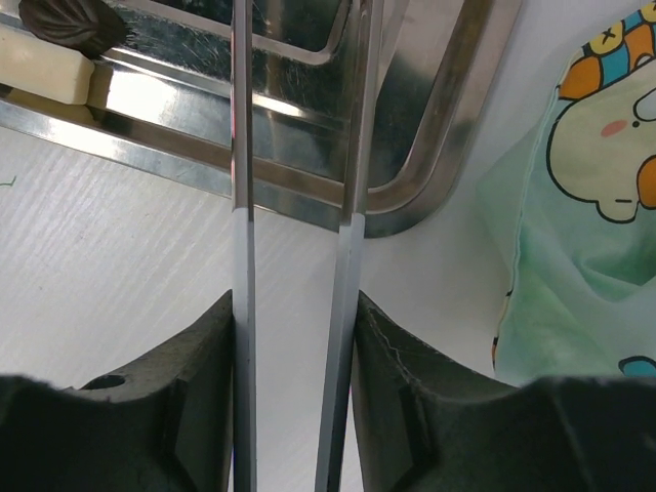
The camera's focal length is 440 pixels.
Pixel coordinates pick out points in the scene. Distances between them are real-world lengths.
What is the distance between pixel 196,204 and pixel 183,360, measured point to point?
12.2 cm

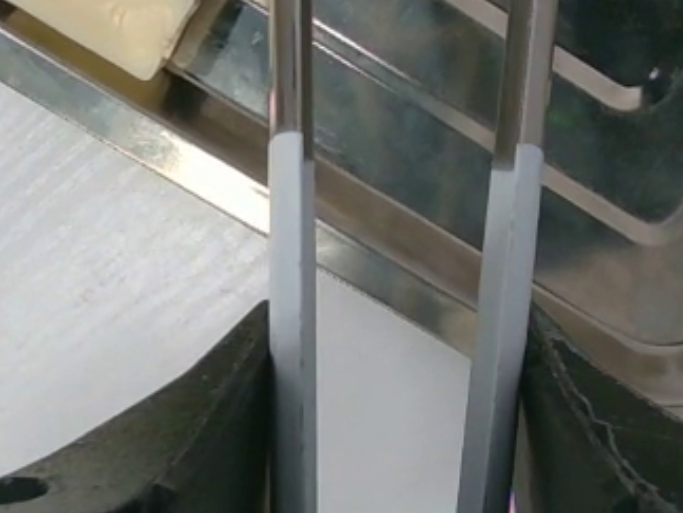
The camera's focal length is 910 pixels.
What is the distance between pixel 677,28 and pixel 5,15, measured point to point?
14.3 cm

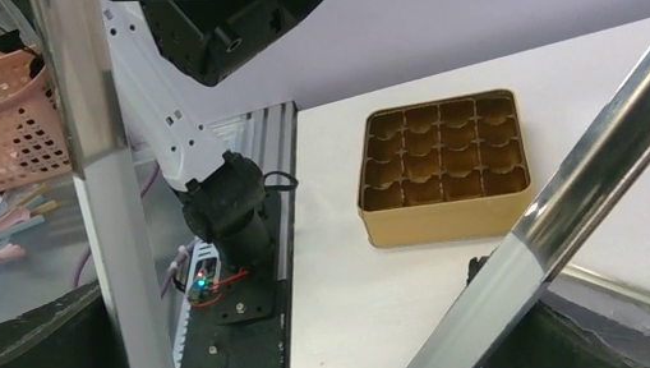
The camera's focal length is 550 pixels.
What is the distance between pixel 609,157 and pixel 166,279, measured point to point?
63.7 cm

